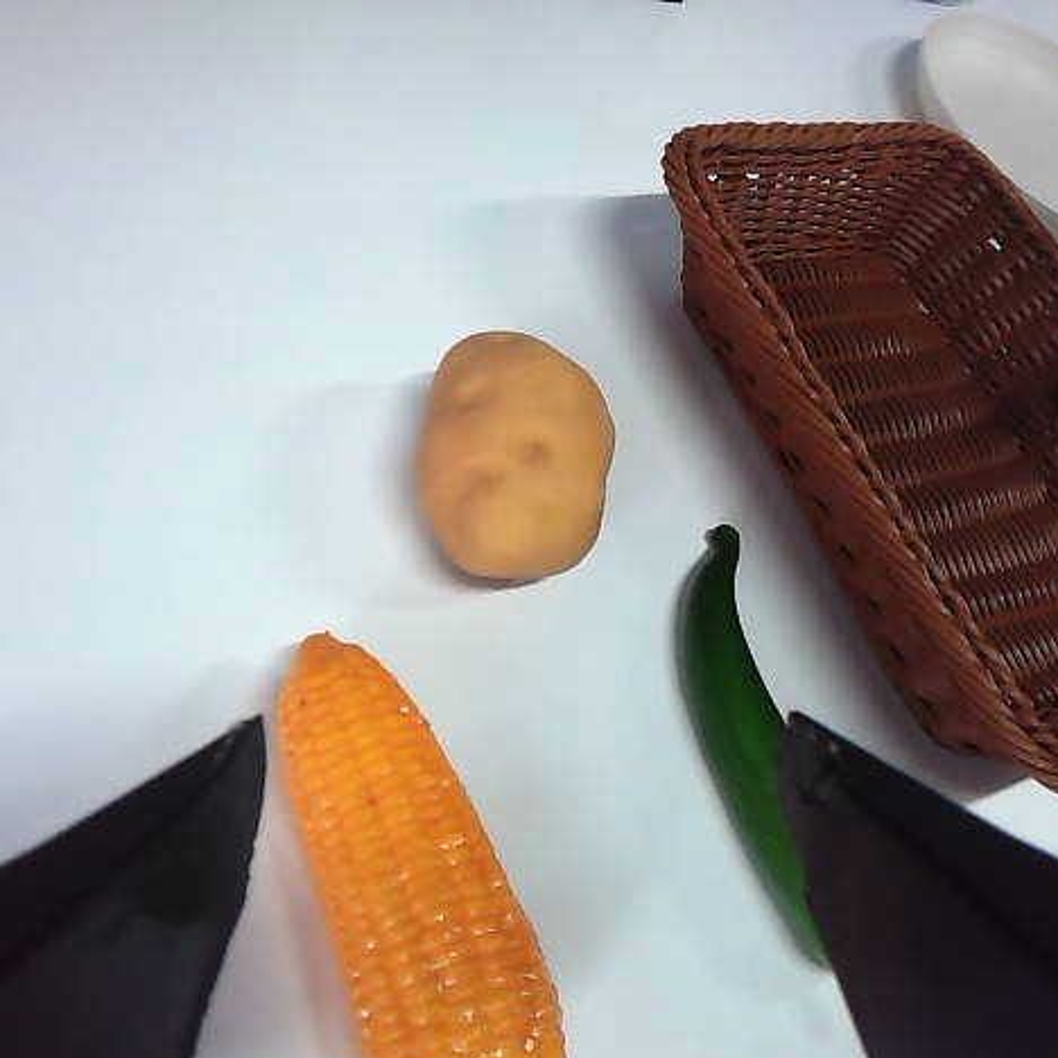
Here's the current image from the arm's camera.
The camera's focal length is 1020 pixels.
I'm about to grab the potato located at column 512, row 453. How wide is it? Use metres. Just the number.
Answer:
0.061
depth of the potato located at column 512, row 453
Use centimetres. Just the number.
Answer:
30.7
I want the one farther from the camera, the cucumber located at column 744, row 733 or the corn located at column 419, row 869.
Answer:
cucumber
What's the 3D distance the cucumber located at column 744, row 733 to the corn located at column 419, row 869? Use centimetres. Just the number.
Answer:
13.2
